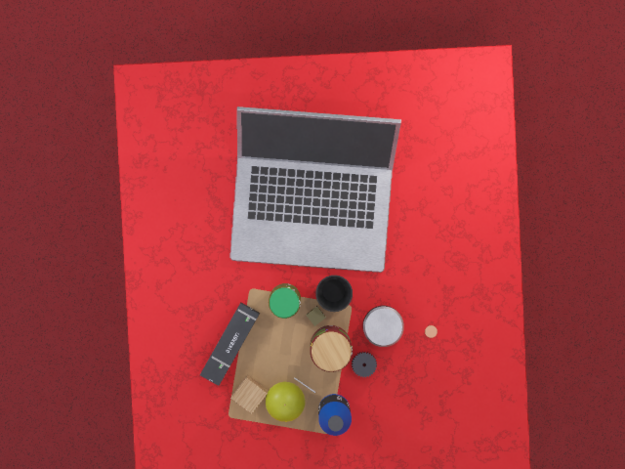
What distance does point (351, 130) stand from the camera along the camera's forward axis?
3.02 meters

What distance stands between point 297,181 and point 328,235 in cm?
13.2

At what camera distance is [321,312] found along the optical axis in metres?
3.17

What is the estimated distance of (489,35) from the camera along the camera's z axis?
3.84 metres

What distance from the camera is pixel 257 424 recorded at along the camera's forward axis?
10.481 feet

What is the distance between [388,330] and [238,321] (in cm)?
31.2

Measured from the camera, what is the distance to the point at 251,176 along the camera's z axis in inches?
124.52

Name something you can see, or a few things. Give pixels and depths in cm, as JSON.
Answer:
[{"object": "laptop", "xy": [312, 189], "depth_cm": 316.5}, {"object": "jar", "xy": [284, 301], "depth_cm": 307.6}]

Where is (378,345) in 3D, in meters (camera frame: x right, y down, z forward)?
(0.137, 0.231, 3.156)

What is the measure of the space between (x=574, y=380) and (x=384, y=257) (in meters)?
0.94

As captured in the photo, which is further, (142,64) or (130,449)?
(130,449)

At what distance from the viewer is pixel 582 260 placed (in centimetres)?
386.4

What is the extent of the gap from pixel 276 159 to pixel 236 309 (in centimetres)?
32.2

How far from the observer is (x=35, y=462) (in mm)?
3882

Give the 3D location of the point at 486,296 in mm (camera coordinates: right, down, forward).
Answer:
(367, 130, 3185)

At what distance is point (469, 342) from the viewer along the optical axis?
10.462 feet
